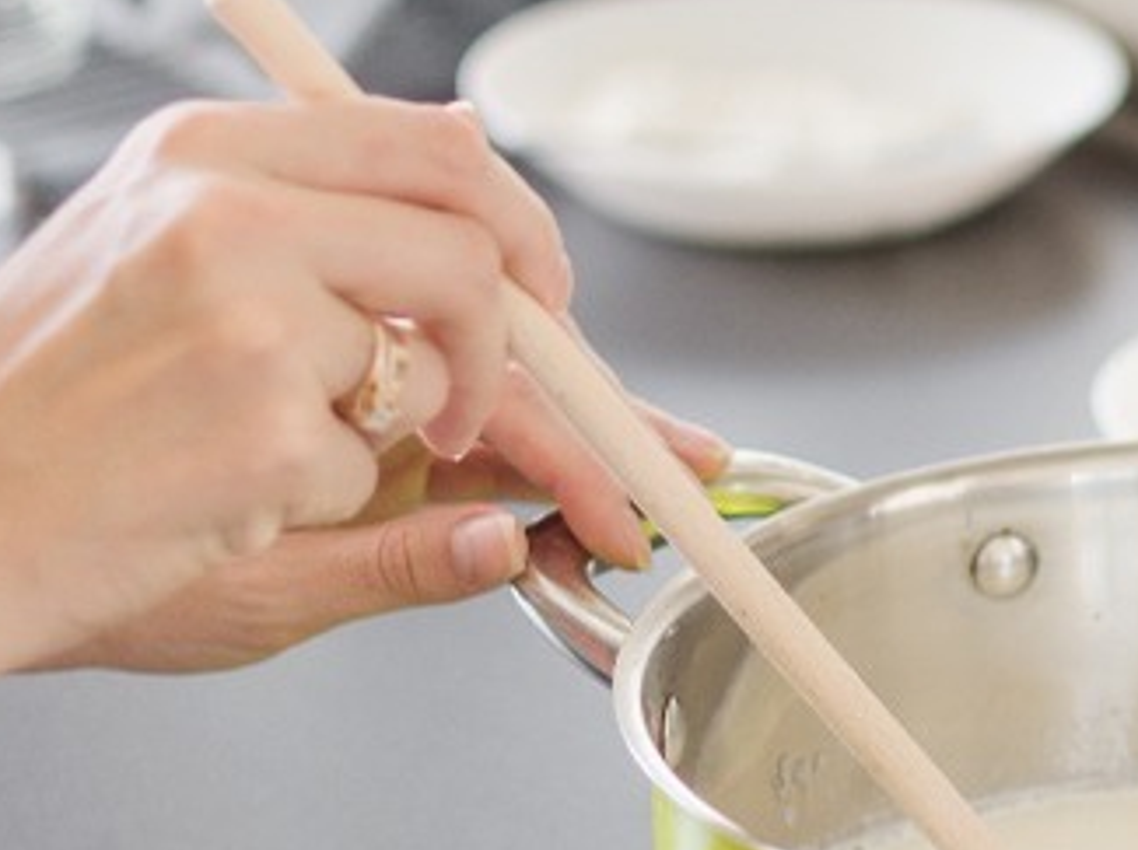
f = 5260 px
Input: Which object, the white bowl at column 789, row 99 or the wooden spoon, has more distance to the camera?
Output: the white bowl
